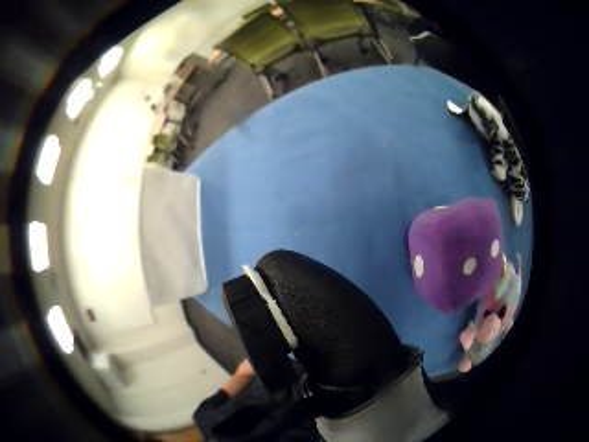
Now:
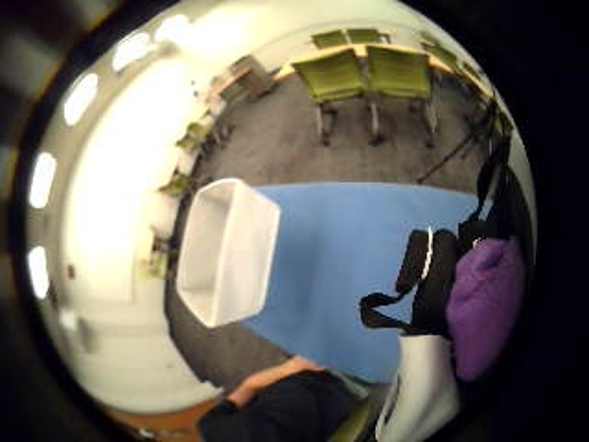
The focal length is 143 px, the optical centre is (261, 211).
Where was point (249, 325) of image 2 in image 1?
[207, 310]
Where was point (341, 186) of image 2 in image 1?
[248, 130]
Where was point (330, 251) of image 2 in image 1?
[246, 206]
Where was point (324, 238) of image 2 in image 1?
[239, 193]
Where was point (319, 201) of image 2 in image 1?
[230, 156]
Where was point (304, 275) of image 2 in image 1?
[230, 243]
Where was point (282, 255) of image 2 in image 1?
[211, 227]
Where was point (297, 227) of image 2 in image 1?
[217, 192]
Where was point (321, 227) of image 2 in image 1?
[234, 182]
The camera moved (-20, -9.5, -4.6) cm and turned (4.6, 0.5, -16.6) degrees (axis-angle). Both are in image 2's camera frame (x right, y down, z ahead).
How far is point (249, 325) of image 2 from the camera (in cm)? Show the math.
Same point in image 1: (207, 310)
Lens distortion: too large to triangulate
Estimated depth ≈ 36.4 cm
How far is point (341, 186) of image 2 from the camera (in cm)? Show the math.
Same point in image 1: (248, 130)
Lens distortion: too large to triangulate
Estimated depth ≈ 35.9 cm
